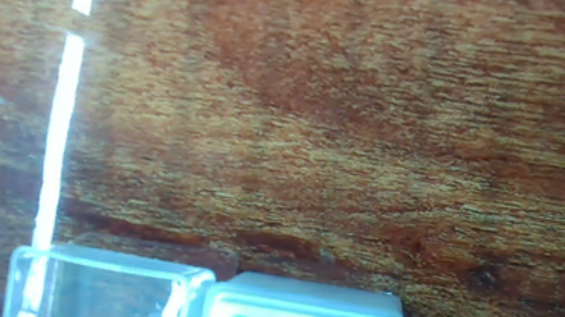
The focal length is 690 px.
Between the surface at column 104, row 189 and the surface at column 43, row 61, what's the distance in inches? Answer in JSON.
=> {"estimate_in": 2.9}
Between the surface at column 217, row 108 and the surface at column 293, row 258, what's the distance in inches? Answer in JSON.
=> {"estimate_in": 3.3}
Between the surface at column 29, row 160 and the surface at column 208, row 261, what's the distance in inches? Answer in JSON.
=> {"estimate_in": 4.1}
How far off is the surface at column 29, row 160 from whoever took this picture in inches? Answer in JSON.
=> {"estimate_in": 14.6}
